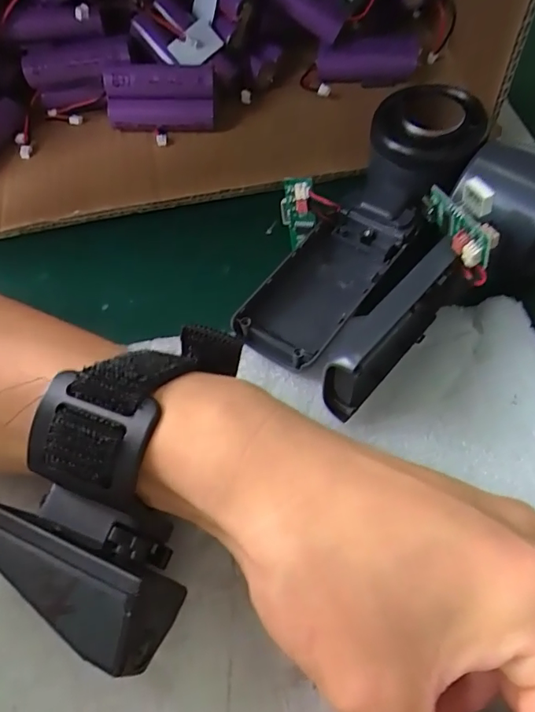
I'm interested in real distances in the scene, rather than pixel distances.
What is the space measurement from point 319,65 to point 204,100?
0.087 meters

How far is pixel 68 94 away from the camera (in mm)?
333

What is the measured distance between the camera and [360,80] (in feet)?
1.132

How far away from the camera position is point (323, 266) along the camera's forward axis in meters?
0.246

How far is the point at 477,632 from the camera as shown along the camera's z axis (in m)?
0.117

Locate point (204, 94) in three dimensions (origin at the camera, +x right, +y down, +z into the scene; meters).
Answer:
(-0.039, -0.159, 0.309)

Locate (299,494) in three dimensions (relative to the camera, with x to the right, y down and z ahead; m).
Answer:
(0.008, 0.035, 0.128)

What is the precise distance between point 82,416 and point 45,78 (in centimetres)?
26.9

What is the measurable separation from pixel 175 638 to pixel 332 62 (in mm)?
343

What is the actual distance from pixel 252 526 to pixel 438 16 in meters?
0.372

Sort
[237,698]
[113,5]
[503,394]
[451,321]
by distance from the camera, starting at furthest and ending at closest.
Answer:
1. [113,5]
2. [451,321]
3. [503,394]
4. [237,698]

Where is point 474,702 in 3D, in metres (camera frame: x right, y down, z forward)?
(0.061, 0.102, 0.149)

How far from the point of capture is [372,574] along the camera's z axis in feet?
0.395

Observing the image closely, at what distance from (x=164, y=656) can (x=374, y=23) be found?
1.272ft

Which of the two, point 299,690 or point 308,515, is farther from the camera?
point 299,690

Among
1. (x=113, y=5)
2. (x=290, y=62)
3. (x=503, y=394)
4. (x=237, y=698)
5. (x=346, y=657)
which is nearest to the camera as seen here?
(x=346, y=657)

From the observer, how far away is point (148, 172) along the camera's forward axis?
0.305m

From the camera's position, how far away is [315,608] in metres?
0.123

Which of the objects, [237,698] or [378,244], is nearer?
[237,698]

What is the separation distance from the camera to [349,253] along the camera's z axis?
25.3 centimetres

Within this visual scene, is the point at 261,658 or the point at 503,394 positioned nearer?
the point at 261,658

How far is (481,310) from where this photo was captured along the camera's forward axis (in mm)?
245

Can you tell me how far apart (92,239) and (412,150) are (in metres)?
0.188
